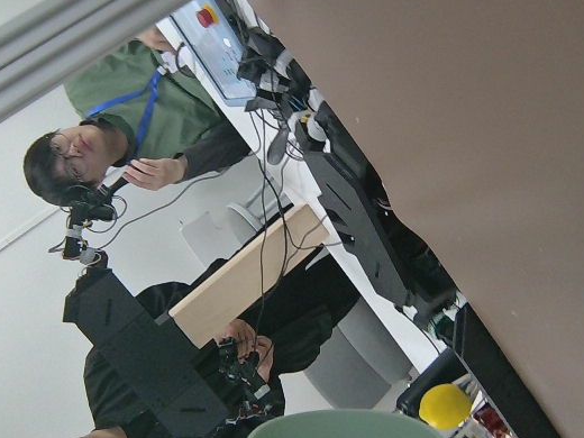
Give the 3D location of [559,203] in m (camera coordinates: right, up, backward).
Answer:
(0.212, 0.012, -0.406)

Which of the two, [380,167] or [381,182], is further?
[381,182]

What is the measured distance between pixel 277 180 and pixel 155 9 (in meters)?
0.724

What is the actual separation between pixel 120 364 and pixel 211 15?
0.708m

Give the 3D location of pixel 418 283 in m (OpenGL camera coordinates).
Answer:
(0.167, -0.086, -0.684)

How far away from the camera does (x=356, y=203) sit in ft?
2.149

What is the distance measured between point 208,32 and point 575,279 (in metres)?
0.742

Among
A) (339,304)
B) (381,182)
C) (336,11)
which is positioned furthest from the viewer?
(339,304)

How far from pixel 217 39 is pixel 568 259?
27.88 inches

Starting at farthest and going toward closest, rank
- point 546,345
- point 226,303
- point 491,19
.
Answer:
point 226,303
point 546,345
point 491,19

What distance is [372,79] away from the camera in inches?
19.67

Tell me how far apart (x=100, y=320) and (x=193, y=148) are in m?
0.603

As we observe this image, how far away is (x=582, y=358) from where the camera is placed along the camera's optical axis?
52.0 centimetres

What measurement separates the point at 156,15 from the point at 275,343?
4.148ft

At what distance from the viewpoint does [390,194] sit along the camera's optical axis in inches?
24.26

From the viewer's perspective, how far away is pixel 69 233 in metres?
1.121

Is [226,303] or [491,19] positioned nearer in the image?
[491,19]

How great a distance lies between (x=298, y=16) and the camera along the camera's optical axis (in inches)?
20.97

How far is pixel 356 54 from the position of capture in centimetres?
49.6

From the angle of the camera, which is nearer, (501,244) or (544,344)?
(501,244)

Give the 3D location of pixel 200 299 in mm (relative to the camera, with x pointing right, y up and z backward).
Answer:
(-200, -176, -1151)

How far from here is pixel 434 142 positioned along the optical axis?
48.6 centimetres

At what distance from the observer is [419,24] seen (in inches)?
15.88
